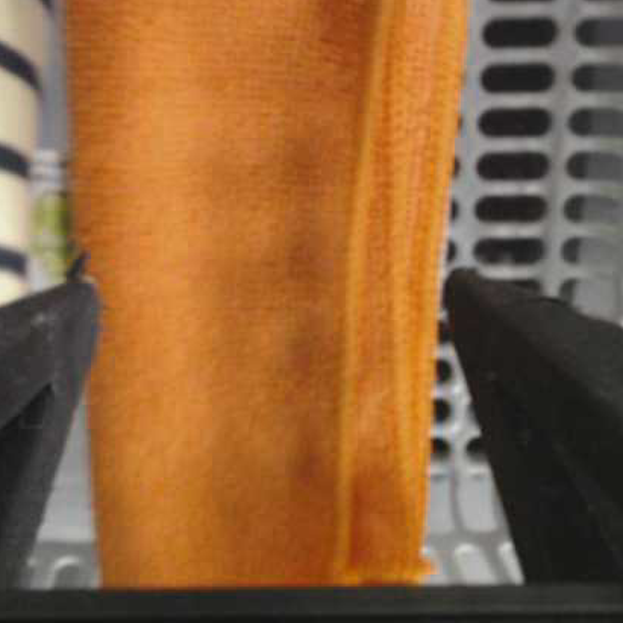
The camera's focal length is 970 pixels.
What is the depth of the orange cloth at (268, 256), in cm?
21.8
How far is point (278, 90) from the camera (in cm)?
20.3
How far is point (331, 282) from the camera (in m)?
0.214
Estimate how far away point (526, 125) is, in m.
0.310
